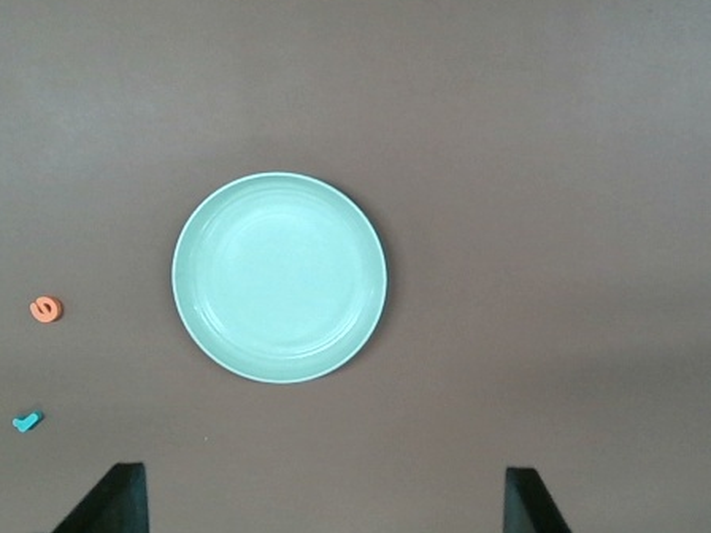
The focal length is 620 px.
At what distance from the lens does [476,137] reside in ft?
1.857

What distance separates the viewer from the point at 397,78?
56.1 centimetres

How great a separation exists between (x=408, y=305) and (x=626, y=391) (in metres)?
0.231

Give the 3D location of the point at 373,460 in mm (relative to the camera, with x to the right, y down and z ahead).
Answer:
(18, 196, 620)

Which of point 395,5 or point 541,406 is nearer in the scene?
point 395,5

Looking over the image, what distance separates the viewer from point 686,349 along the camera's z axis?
1.928 feet

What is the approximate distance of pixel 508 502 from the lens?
0.475 ft

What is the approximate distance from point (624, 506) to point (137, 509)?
23.56 inches

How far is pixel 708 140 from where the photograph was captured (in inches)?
21.90

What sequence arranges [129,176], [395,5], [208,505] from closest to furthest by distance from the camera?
1. [395,5]
2. [129,176]
3. [208,505]

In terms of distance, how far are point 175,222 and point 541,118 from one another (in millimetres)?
359

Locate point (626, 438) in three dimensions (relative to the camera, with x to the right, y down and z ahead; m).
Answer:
(0.269, 0.172, 0.604)

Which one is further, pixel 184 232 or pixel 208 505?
pixel 208 505

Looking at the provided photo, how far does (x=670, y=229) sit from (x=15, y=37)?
64.0 cm

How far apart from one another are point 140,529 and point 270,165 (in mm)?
458

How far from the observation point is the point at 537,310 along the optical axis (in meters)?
0.588

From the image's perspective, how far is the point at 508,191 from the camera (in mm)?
572

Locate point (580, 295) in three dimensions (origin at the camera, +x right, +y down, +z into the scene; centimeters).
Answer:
(21.6, 2.8, 58.4)

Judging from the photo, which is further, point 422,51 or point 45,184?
point 45,184

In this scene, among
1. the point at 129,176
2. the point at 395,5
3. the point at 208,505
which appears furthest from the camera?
the point at 208,505

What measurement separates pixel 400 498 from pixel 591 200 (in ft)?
1.150

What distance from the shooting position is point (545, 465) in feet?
2.009

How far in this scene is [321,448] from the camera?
0.620 m
